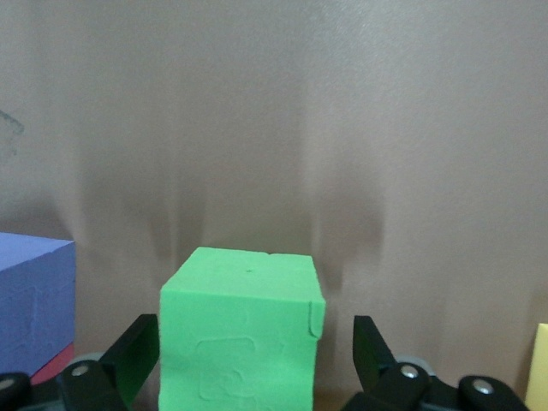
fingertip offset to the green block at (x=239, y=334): 0.3 cm left, 2.0 cm up, 4.2 cm back.
